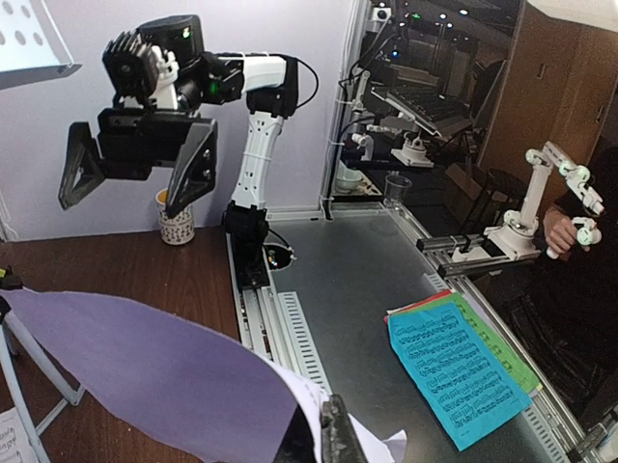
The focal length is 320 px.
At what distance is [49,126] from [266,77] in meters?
0.60

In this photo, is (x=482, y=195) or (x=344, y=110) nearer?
(x=344, y=110)

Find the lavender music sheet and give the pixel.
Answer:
[126, 377]

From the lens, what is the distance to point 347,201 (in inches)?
40.47

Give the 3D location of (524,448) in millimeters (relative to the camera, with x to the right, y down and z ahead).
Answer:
(367, 366, 414)

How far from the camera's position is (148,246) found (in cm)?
73.2

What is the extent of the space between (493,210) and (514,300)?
1.66 meters

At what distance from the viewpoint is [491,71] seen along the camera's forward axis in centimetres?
257.1

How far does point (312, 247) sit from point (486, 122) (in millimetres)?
2796

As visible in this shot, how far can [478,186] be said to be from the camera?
7.812 feet

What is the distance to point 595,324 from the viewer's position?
1.924ft

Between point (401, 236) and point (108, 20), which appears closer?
point (108, 20)

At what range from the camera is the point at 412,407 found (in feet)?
1.59

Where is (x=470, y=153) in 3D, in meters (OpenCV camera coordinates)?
(1.564, -0.895, 2.992)

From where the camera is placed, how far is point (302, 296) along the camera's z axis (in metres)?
0.67

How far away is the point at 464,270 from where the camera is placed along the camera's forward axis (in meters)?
0.79

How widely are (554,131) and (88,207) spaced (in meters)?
2.91

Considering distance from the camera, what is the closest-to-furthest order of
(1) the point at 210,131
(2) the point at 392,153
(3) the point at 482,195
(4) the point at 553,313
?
1. (1) the point at 210,131
2. (4) the point at 553,313
3. (2) the point at 392,153
4. (3) the point at 482,195
